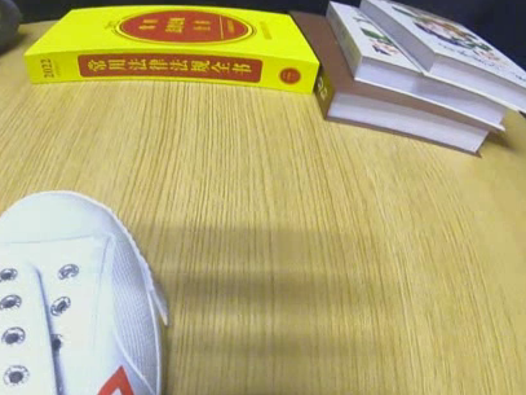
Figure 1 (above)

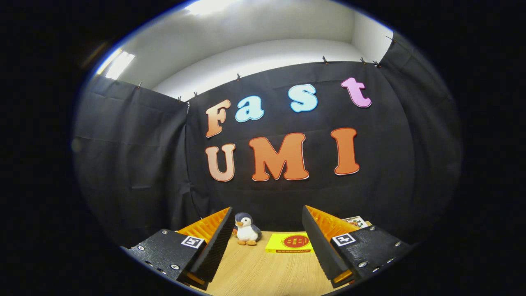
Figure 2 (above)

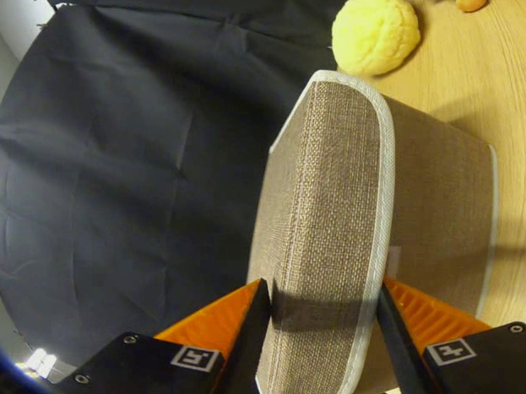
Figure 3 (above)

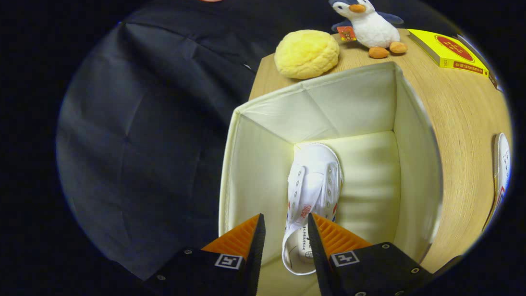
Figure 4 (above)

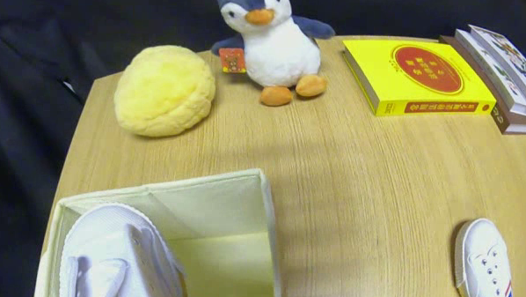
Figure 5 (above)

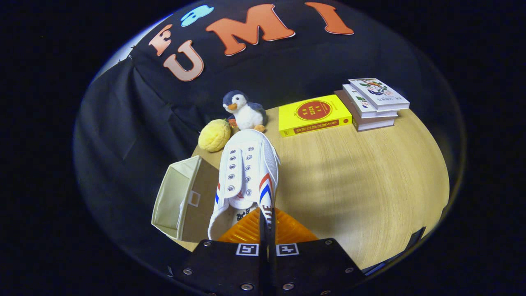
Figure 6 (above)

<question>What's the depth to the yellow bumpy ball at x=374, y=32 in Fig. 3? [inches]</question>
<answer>11.8in</answer>
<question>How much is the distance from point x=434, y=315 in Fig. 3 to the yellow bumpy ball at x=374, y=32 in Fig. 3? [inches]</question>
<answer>15.5in</answer>
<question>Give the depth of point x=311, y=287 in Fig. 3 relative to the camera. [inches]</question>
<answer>4.8in</answer>
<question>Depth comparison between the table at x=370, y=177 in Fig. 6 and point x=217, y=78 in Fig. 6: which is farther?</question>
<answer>point x=217, y=78 in Fig. 6</answer>
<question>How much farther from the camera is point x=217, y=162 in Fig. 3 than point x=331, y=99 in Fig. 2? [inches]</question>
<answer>7.8in</answer>
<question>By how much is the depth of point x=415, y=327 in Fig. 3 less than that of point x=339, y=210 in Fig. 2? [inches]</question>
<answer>21.3in</answer>
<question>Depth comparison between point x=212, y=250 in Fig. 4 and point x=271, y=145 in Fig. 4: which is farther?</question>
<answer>point x=271, y=145 in Fig. 4</answer>
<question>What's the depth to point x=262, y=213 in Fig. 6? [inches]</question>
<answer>4.7in</answer>
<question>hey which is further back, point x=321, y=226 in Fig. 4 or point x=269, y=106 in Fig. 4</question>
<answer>point x=269, y=106 in Fig. 4</answer>
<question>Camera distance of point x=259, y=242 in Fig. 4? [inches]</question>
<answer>4.0in</answer>
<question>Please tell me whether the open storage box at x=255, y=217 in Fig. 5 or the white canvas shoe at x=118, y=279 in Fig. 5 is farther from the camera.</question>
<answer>the open storage box</answer>
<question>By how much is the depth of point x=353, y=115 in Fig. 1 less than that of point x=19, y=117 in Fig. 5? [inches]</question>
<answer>10.1in</answer>
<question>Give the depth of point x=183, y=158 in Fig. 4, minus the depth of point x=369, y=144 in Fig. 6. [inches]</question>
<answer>12.8in</answer>
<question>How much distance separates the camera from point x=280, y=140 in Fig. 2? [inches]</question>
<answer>31.1in</answer>
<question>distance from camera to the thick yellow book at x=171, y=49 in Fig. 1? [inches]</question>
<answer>13.8in</answer>
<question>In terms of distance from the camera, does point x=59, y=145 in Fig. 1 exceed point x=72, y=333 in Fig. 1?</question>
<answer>yes</answer>
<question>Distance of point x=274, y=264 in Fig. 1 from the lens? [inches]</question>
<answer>9.1in</answer>
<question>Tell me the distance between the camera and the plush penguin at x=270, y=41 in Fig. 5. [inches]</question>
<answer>15.5in</answer>
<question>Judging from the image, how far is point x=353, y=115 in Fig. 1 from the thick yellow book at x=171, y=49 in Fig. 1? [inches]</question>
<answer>6.4in</answer>
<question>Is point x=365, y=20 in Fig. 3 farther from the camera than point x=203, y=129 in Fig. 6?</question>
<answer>no</answer>
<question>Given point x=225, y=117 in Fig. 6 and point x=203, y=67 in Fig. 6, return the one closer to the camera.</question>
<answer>point x=203, y=67 in Fig. 6</answer>
